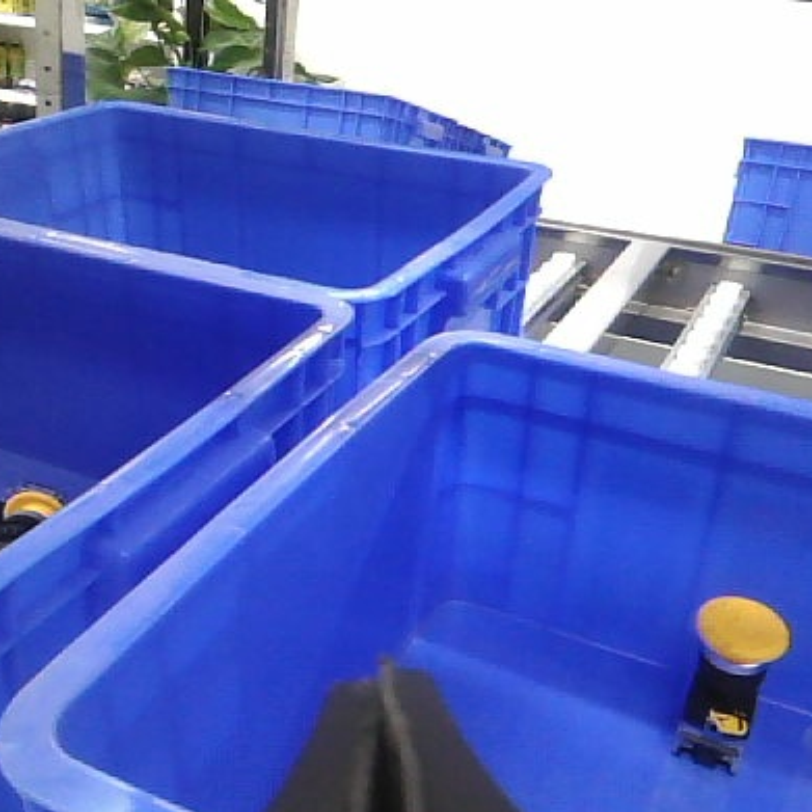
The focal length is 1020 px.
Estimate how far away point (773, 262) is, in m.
1.072
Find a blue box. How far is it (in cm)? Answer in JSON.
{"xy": [457, 264], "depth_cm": 62.8}
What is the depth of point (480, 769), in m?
0.089
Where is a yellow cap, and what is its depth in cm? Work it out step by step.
Location: (744, 632)
Edge pixels: (698, 631), (790, 631)
Size in the image = 790 − 698 = 92 px
Physical size ≈ 3.9 cm
Depth = focal length × physical size / size in the image = 1020 × 3.9 / 92 = 43.2 cm
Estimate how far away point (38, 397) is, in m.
0.655
